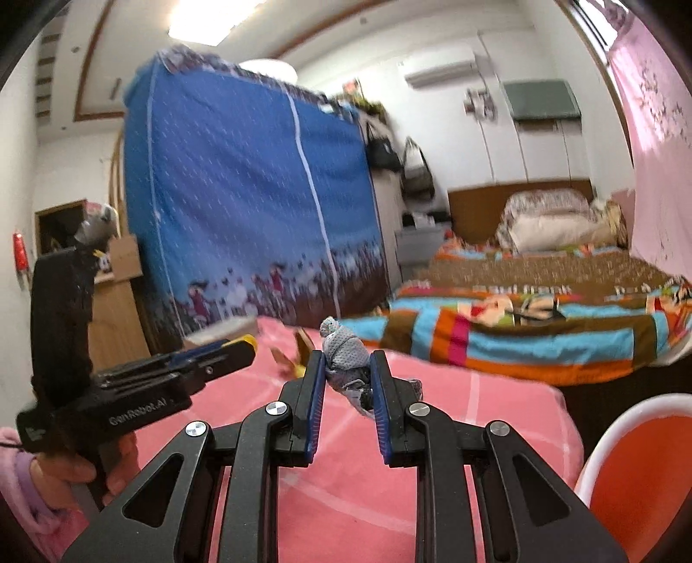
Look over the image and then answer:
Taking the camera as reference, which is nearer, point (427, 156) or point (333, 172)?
point (333, 172)

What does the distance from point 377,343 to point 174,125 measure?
3.289ft

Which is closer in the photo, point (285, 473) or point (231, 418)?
point (285, 473)

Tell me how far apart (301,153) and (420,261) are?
1305mm

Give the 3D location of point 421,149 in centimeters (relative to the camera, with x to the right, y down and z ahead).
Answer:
(76.8, -137.4, 228.4)

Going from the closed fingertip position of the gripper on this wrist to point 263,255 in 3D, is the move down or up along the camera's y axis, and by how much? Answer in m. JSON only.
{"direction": "up", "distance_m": 0.171}

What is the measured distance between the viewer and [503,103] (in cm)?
167.4

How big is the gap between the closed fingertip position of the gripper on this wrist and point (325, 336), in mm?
17

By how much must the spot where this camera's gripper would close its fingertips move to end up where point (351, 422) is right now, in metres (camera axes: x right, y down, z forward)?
(0.006, 0.079, 0.083)

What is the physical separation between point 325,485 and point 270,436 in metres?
0.12

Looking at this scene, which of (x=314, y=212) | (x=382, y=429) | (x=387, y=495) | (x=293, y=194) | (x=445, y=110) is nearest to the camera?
(x=382, y=429)

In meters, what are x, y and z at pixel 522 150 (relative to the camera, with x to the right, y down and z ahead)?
(1.604, -1.245, 1.745)

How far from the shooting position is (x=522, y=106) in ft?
4.99

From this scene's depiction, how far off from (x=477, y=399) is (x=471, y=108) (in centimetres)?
266.7

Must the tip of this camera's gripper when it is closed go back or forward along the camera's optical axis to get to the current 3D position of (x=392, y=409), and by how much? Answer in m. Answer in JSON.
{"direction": "back", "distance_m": 0.052}

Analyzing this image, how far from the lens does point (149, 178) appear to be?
662mm

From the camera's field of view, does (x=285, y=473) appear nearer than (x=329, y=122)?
Yes

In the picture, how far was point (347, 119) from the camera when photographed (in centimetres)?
162.3

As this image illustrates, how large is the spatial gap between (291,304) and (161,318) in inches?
21.86

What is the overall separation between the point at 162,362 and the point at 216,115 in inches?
42.40

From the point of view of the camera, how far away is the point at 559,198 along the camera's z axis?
1.34m

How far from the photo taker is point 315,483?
0.15 metres

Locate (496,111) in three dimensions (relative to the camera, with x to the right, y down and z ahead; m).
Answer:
(1.416, -1.642, 1.743)

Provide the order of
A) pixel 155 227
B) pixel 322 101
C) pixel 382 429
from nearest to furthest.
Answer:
pixel 382 429 → pixel 155 227 → pixel 322 101

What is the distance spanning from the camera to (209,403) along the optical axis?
0.26 m

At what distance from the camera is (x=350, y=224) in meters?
1.53

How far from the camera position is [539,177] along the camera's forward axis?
5.657 ft
